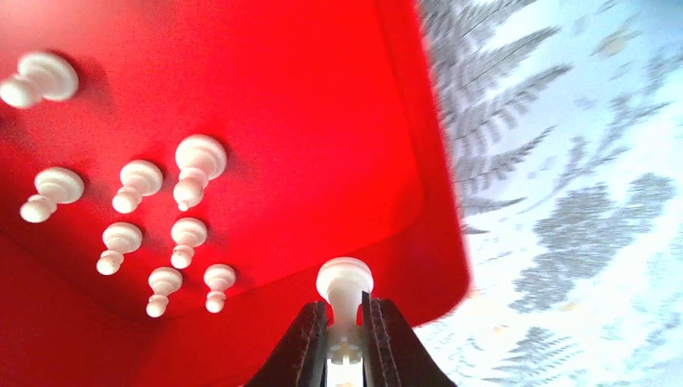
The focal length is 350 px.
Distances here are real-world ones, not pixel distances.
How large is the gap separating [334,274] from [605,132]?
16.4 cm

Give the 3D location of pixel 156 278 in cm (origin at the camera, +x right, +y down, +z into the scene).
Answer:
(-9.4, 4.1, 17.4)

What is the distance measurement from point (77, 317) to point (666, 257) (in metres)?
0.375

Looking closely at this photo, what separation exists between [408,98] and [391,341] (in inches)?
3.89

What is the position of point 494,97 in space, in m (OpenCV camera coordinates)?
(0.068, -0.044, 0.155)

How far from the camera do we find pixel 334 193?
166 mm

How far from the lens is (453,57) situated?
14.2cm

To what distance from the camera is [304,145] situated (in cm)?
14.9

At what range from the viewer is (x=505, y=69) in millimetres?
148

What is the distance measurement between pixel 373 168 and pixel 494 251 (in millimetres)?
109

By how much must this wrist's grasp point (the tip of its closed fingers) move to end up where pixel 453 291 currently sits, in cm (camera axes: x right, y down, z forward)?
(4.3, 0.5, 4.5)

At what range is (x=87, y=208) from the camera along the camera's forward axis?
150 mm

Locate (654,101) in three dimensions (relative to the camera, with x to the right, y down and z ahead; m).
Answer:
(0.154, -0.047, 0.170)

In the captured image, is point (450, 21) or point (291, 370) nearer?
point (291, 370)

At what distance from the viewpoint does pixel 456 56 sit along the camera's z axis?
0.142m

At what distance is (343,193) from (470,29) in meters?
0.087

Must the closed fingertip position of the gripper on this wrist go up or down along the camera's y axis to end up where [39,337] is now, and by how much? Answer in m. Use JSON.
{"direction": "down", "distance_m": 0.027}

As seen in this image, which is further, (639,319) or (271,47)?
(639,319)

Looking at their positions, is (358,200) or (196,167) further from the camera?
(358,200)

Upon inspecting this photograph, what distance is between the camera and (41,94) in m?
0.108

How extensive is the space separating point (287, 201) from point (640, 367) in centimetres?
42.8

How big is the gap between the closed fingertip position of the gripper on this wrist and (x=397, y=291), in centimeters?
6.7

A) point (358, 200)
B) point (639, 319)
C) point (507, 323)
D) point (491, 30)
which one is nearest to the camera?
point (491, 30)

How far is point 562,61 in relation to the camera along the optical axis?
150 millimetres

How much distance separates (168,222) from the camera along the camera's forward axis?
161mm

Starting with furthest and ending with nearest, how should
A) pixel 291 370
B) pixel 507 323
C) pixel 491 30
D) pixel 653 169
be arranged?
1. pixel 507 323
2. pixel 653 169
3. pixel 491 30
4. pixel 291 370

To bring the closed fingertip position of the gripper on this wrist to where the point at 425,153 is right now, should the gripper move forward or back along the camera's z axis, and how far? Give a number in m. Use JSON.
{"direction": "forward", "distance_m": 0.046}
